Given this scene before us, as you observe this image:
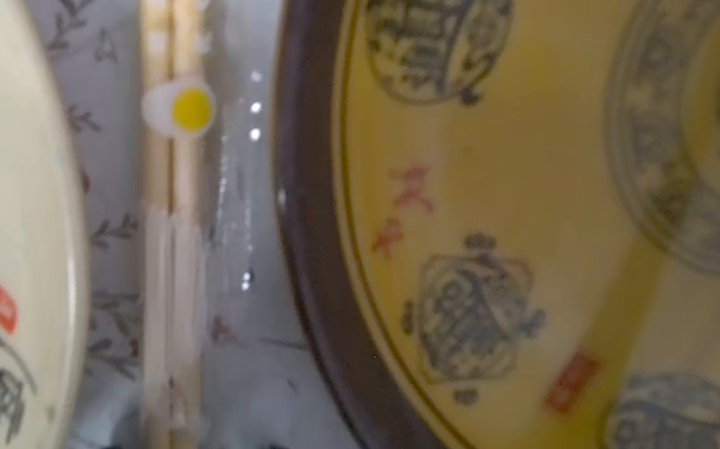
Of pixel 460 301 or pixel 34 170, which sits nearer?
pixel 34 170

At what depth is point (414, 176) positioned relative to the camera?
8.4cm

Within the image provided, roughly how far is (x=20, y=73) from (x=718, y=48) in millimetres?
96

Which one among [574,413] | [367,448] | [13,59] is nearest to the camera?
[13,59]

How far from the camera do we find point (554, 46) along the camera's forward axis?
0.085 metres

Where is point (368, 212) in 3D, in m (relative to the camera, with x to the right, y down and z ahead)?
(0.000, -0.002, 0.080)

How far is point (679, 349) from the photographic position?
10.6 cm

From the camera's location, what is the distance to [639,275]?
0.330 ft

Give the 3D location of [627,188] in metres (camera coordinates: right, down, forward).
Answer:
(0.037, -0.006, 0.096)

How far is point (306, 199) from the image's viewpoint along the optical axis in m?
0.071

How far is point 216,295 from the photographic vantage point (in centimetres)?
8.7

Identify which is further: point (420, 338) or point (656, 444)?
point (656, 444)

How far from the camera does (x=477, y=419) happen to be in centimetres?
9.5

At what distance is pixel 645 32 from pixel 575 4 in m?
0.011

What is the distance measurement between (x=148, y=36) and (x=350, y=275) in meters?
0.043

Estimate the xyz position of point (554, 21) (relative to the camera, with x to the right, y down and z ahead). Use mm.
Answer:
(25, -27, 84)

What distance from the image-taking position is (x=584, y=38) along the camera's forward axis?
0.087m

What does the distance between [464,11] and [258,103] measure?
3.0cm

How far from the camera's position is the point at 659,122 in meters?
0.094

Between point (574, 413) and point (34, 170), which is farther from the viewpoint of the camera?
point (574, 413)

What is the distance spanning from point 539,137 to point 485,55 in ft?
0.048

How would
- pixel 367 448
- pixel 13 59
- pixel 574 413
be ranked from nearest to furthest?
1. pixel 13 59
2. pixel 367 448
3. pixel 574 413
